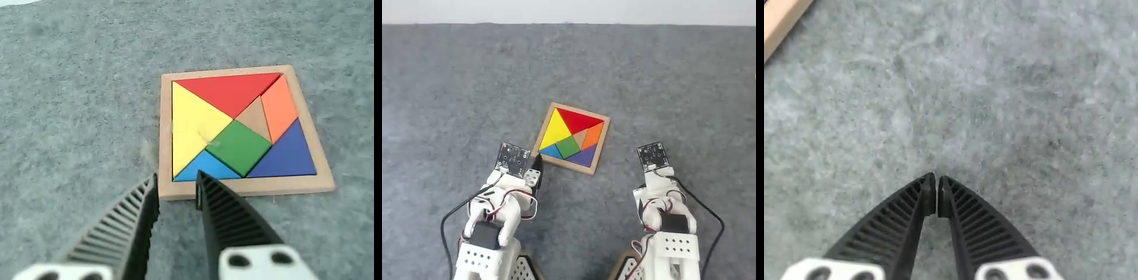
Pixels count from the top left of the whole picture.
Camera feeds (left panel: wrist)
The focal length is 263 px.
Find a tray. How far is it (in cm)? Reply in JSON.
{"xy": [166, 128], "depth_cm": 21.3}
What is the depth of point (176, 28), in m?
0.299
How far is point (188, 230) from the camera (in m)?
0.178
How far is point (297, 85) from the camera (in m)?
0.232
